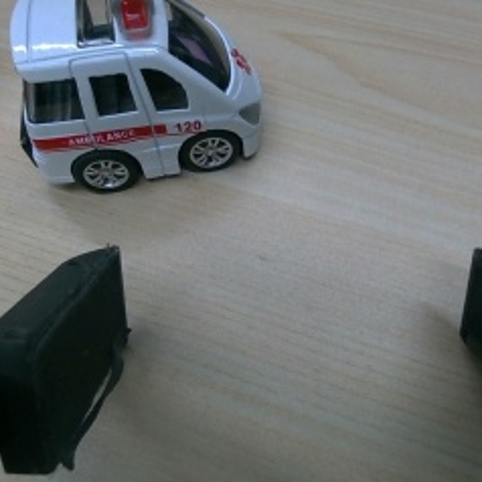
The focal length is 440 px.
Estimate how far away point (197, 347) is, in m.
0.10
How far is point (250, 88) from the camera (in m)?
0.11
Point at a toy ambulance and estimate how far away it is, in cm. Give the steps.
Location: (142, 106)
Edges: (25, 96), (260, 96)
Size in the image = 260 - 25 = 235 px
Physical size ≈ 5.6 cm
Depth = focal length · physical size / size in the image = 440 · 5.6 / 235 = 10.5 cm
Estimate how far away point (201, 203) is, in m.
0.12
